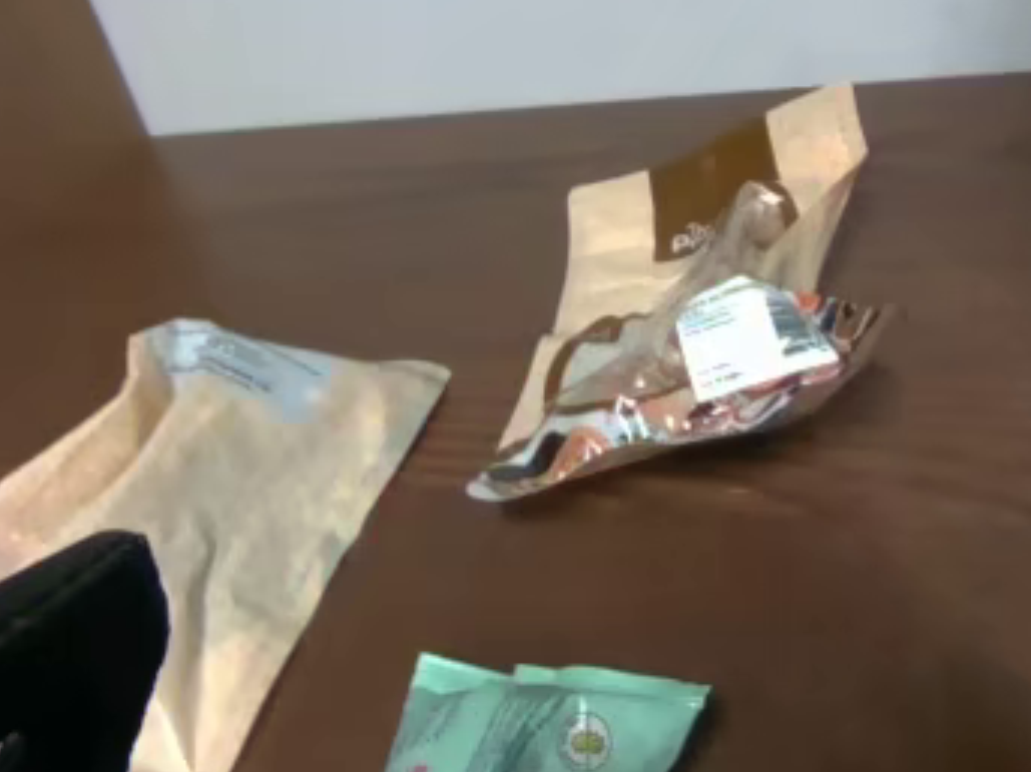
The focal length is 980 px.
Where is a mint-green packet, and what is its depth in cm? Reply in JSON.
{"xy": [542, 725], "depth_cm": 23.2}
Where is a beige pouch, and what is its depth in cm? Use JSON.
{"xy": [235, 458], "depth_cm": 34.8}
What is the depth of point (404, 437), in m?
0.385
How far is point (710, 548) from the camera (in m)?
0.319
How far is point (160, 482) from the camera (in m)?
0.329
